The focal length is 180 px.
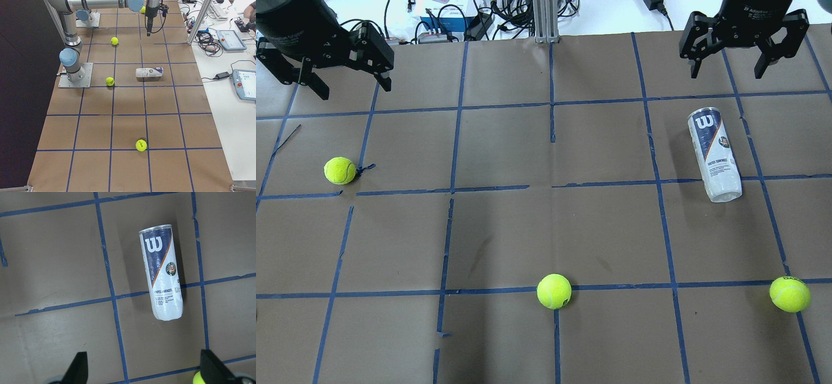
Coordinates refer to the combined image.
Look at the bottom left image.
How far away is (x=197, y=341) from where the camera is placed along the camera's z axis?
1.690 ft

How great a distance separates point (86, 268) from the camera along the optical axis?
461 mm

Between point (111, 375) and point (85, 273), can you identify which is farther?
point (111, 375)

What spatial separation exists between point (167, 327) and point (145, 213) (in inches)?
11.87

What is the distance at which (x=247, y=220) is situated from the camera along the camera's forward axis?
1.570 ft

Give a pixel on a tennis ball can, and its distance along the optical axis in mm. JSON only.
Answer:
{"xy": [162, 278], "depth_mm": 410}

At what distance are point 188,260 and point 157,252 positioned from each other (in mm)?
121

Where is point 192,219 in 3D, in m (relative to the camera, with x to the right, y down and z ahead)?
(0.156, -0.170, 0.467)

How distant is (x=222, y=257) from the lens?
1.599 feet

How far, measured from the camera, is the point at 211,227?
0.473 m

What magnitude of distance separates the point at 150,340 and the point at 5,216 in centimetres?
47.1

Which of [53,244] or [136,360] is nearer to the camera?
[53,244]

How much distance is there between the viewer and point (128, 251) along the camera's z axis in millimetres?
465

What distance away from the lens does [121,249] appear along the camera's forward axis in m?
0.462

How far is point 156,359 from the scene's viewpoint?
512 mm

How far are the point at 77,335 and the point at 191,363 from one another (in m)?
0.327

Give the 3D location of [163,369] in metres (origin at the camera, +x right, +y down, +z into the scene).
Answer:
(0.093, 0.232, 0.518)

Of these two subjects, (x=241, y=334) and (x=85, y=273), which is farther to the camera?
(x=241, y=334)
